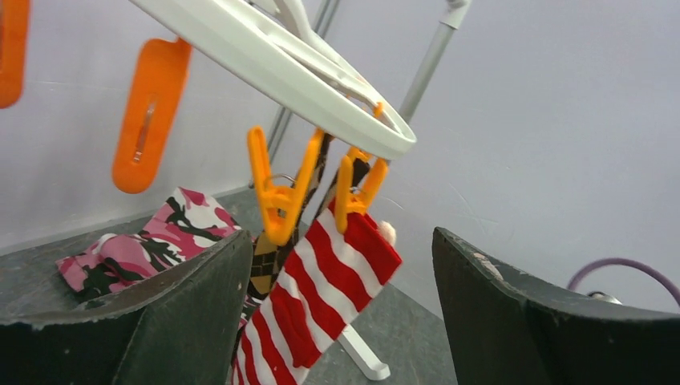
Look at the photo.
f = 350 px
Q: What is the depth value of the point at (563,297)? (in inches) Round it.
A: It's 3 in away.
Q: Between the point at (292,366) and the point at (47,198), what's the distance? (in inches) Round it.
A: roughly 19 in
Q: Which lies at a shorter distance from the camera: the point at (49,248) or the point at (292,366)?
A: The point at (292,366) is the nearer one.
